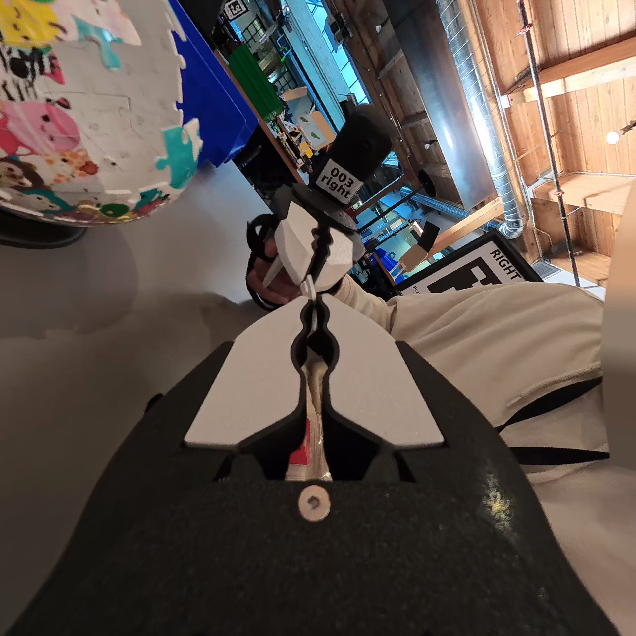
(1) In terms of distance to the camera, which is greater: the spot at pixel (x=317, y=309) or the spot at pixel (x=307, y=154)? Tell me briefly.
Solution: Probably the spot at pixel (x=307, y=154).
(2) What's the distance from my viewpoint to the spot at pixel (x=433, y=81)? Tell me briefly.
Solution: I'd estimate 3.42 meters.
(3) I need to know: is the spot at pixel (x=391, y=36) over 2 meters from the camera?
Solution: Yes.
(4) Of the spot at pixel (x=533, y=434) and the spot at pixel (x=311, y=269), which has the smaller depth? Tell me briefly.
Solution: It looks like the spot at pixel (x=311, y=269) is nearer.
(5) Find the depth of the spot at pixel (x=581, y=130). Tell me briefly.
Solution: About 2.99 meters from the camera.
